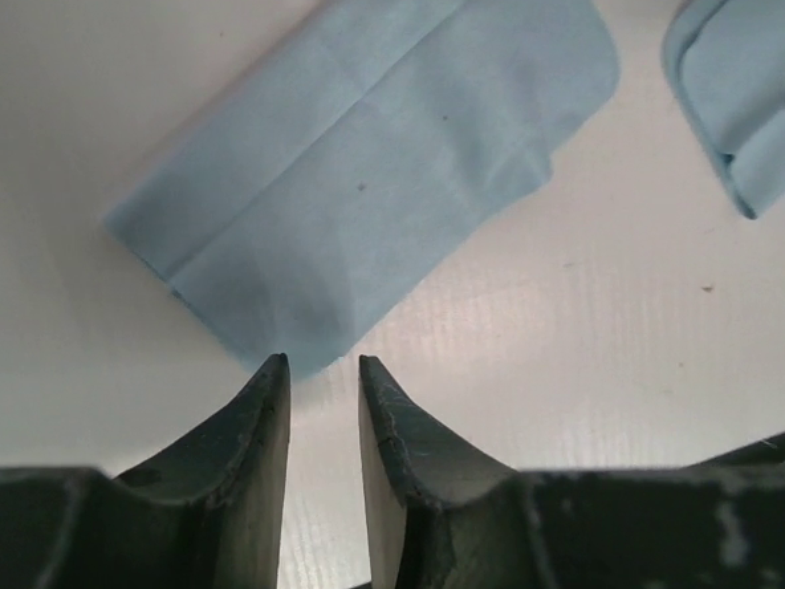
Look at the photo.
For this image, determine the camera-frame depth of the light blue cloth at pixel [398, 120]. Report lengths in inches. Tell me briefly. Depth: 5.8 inches.
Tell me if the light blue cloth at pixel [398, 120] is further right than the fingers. Yes
